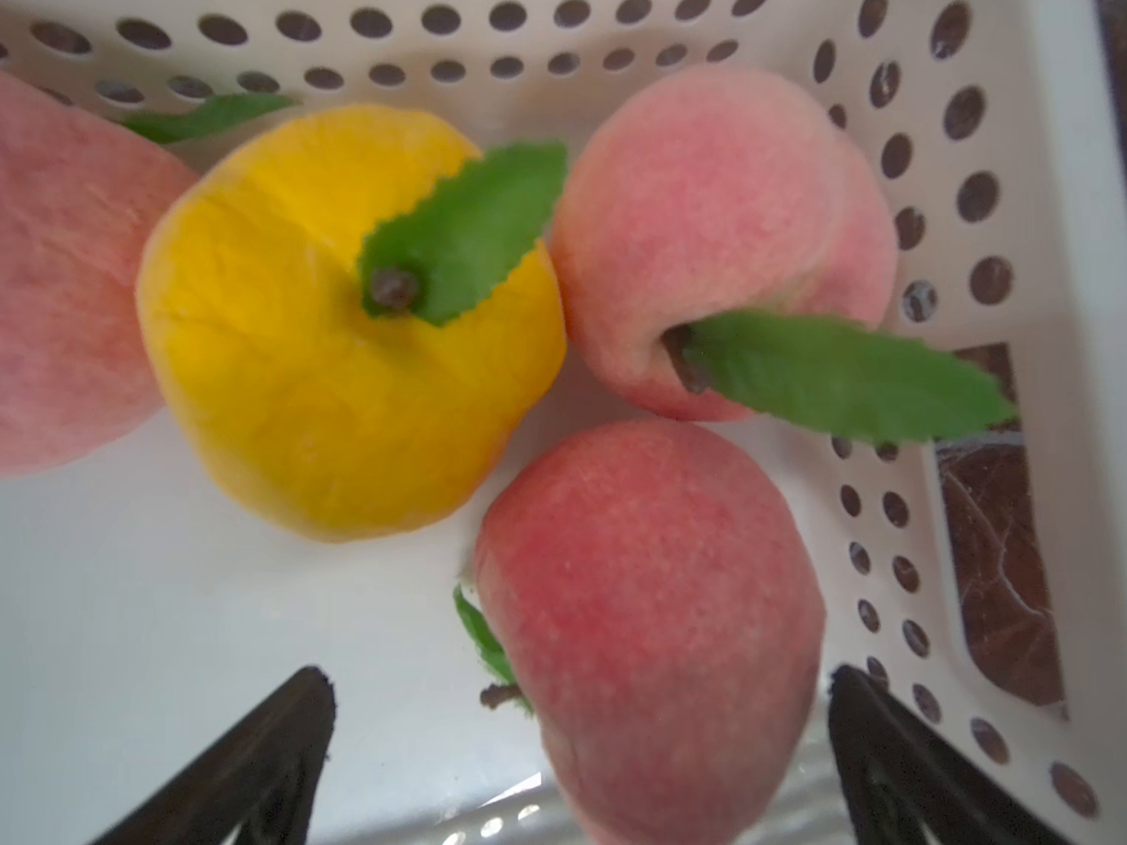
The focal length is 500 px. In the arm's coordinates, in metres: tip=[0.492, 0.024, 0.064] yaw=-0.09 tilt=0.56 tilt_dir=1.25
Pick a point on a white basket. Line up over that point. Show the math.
White basket: pixel (420, 24)
Spot straight below the gripper: (578, 688)
Offset right in the image ≈ -0.036 m
Offset up in the image ≈ 0.128 m
Image right, in the arm's axes = (cos(yaw), sin(yaw)) = (cos(-0.09), sin(-0.09)) = (0.996, -0.090)
Image up, in the arm's axes = (-sin(yaw), cos(yaw)) = (0.090, 0.996)
Move = offset right · image right + offset up · image up = -0.036 · (0.996, -0.090) + 0.128 · (0.090, 0.996) = (-0.024, 0.131) m
New position = tip + move = (0.492, 0.024) + (-0.024, 0.131) = (0.468, 0.155) m
Length of the move = √((-0.024)² + 0.131²) = 0.133 m
Lined up already (within 0.02 m)? 0.133 ≥ 0.02, so no
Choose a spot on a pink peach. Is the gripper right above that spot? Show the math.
Pink peach: pixel (649, 609)
Spot straight below the gripper: (578, 688)
Offset right in the image ≈ 0.010 m
Offset up in the image ≈ 0.017 m
Image right, in the arm's axes = (cos(yaw), sin(yaw)) = (cos(-0.09), sin(-0.09)) = (0.996, -0.090)
Image up, in the arm's axes = (-sin(yaw), cos(yaw)) = (0.090, 0.996)
Move = offset right · image right + offset up · image up = 0.010 · (0.996, -0.090) + 0.017 · (0.090, 0.996) = (0.011, 0.016) m
New position = tip + move = (0.492, 0.024) + (0.011, 0.016) = (0.503, 0.040) m
Length of the move = √(0.011² + 0.016²) = 0.019 m
Lined up (within 0.02 m)? 0.019 < 0.02, so yes
